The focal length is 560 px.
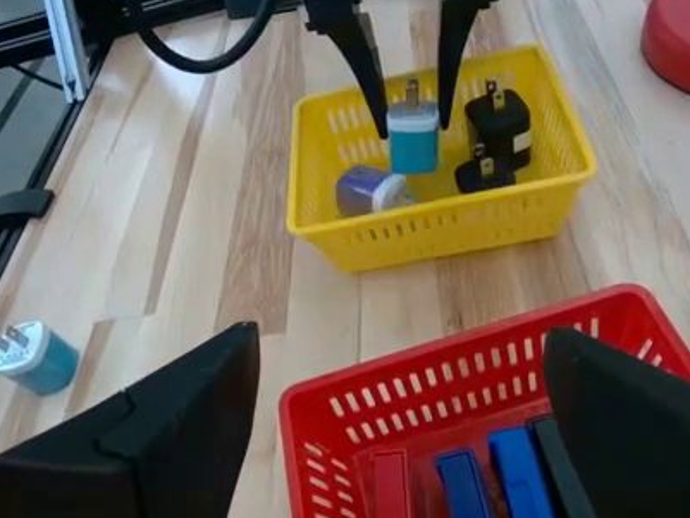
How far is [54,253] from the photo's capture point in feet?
1.363

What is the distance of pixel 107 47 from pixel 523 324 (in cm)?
56.2

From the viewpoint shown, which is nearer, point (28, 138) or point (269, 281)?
point (269, 281)

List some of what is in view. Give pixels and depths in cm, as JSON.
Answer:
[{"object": "red basket", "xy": [455, 369], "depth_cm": 23.2}]

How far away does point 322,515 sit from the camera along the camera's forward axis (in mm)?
214

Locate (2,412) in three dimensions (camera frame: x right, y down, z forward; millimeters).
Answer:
(-206, 92, 338)

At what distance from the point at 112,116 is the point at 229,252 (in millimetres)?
235

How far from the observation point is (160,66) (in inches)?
21.50

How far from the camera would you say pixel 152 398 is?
73 millimetres

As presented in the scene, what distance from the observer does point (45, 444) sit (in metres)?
0.061

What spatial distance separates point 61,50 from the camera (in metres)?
0.544

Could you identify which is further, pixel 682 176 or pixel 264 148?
pixel 264 148

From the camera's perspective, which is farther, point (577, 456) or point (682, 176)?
point (682, 176)

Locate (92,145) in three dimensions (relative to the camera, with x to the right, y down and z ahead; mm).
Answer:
(-223, -100, 493)

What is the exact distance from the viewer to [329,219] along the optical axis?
0.324 meters

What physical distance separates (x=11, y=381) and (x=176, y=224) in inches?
5.64

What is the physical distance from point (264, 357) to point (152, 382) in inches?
9.34

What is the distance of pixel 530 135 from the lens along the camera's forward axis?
312 mm
